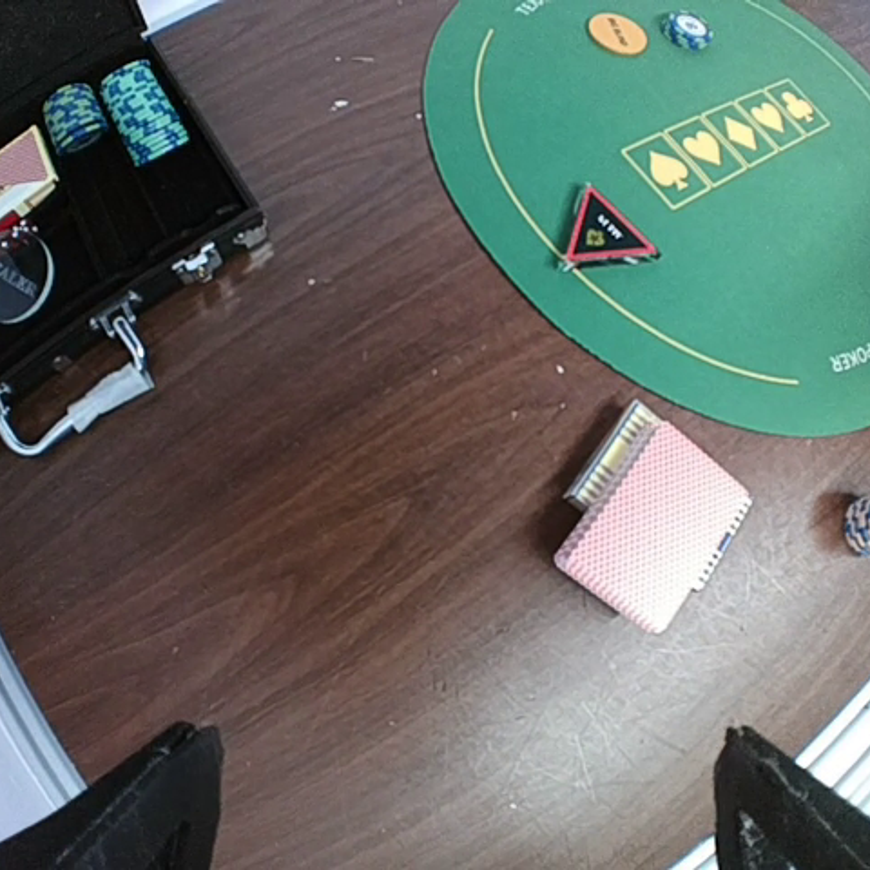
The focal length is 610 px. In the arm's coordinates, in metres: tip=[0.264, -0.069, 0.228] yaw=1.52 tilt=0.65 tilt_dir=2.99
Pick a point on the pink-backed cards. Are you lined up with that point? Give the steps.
Pink-backed cards: at (658, 526)
Spot straight below the gripper: (428, 646)
Gap right in the image ≈ 0.114 m
Gap up in the image ≈ 0.060 m
Image right, in the arm's axes = (cos(yaw), sin(yaw)) = (cos(1.52), sin(1.52)) = (0.051, 0.999)
Image up, in the arm's axes = (-sin(yaw), cos(yaw)) = (-0.999, 0.051)
Move = gap right * image right + gap up * image up = 0.114 * (0.051, 0.999) + 0.060 * (-0.999, 0.051) = (-0.054, 0.117) m
Target = tip + move = (0.264, -0.069) + (-0.054, 0.117) = (0.210, 0.048) m
Length of the move = sqrt((-0.054)^2 + 0.117^2) = 0.129 m
Lined up (within 0.02 m)? 0.129 >= 0.02, so no
